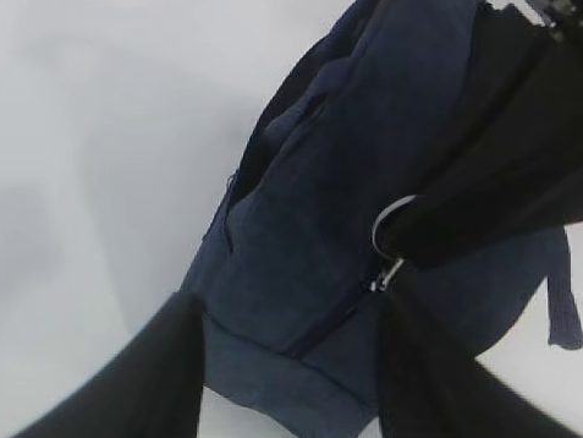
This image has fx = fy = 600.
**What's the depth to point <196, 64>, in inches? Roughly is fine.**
19 in

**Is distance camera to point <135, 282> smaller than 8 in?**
no

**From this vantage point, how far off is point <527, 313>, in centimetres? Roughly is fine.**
43 cm

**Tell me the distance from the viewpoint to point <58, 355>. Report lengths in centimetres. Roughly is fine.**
34 cm

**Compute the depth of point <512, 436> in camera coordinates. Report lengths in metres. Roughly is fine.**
0.07 m

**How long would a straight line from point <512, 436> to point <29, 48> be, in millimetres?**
451 mm

